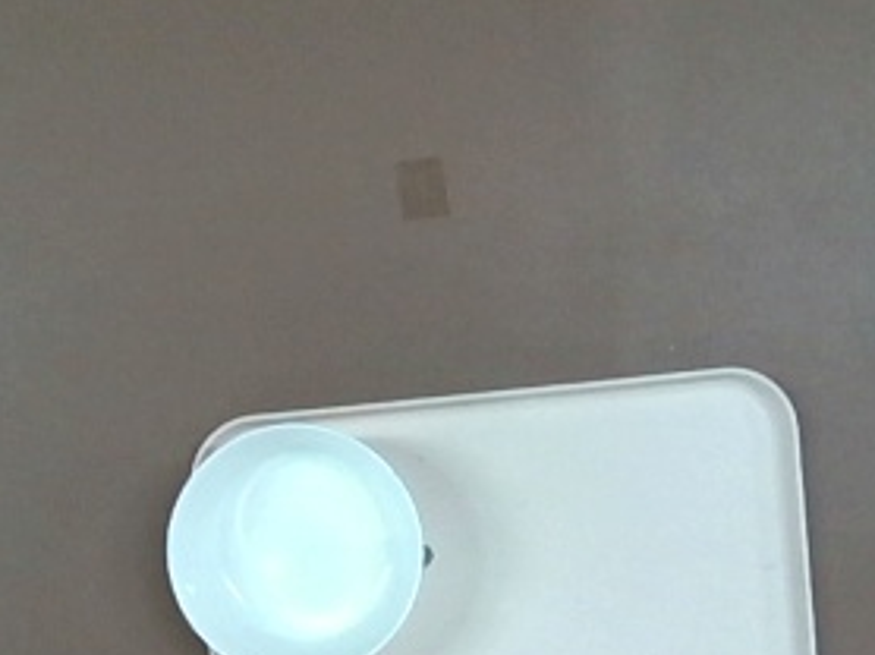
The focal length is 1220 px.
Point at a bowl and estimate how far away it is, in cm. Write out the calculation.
Location: (294, 552)
Opposite edges: (168, 551), (423, 551)
Span in pixels = 423 - 168 = 255 px
Real span ≈ 12.0 cm
Distance = focal length · real span / span in pixels = 1220 · 12.0 / 255 = 57.4 cm
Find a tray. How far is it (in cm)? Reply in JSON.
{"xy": [646, 558], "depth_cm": 62.2}
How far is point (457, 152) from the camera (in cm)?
61.2
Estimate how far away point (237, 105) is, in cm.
61.1
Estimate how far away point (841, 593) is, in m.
0.62
